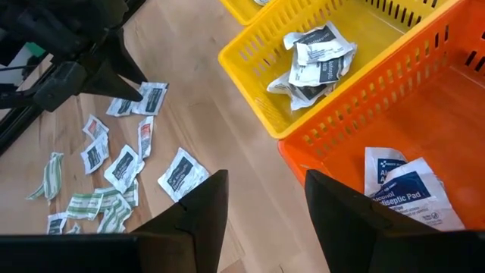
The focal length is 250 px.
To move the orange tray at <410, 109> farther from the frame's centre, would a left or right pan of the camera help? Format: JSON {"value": "left"}
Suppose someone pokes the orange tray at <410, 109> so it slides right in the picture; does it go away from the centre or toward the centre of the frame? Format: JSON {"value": "away from the centre"}
